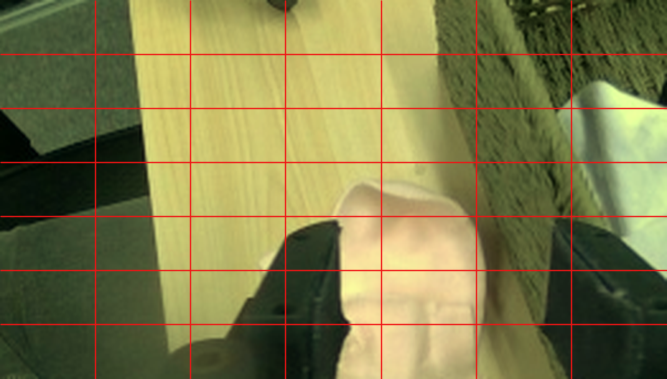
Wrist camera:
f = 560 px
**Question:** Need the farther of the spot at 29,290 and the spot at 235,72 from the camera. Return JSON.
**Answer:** {"answer": "spot at 29,290"}

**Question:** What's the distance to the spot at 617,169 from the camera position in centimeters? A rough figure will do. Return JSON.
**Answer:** {"answer_cm": 23}

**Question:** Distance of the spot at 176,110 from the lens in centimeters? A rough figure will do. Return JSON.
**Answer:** {"answer_cm": 35}

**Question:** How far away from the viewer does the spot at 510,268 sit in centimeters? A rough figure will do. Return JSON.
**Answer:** {"answer_cm": 26}

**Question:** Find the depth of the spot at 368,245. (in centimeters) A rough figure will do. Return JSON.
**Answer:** {"answer_cm": 28}

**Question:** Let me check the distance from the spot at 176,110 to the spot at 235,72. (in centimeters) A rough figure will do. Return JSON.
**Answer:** {"answer_cm": 4}

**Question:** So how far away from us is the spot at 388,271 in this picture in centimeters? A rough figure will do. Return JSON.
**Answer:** {"answer_cm": 28}

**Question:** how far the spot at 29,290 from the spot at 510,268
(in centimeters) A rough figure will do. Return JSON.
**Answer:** {"answer_cm": 34}

